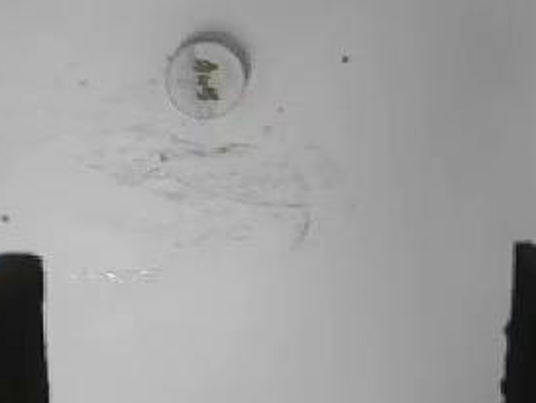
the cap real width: 1.2 in
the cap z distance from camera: 14.2 in
